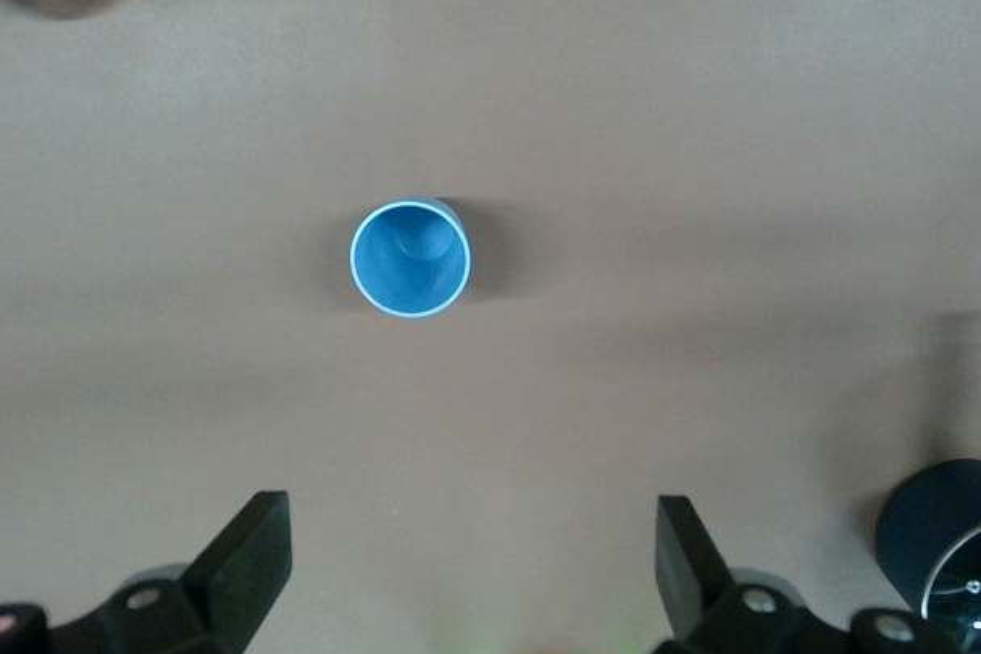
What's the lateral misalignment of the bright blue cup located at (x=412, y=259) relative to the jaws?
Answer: Left 7.4 centimetres.
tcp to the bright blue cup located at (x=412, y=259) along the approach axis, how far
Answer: 35.5 centimetres.
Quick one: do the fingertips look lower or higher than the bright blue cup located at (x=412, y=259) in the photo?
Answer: Lower.
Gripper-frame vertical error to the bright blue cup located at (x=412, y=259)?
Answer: Up 3.9 centimetres.
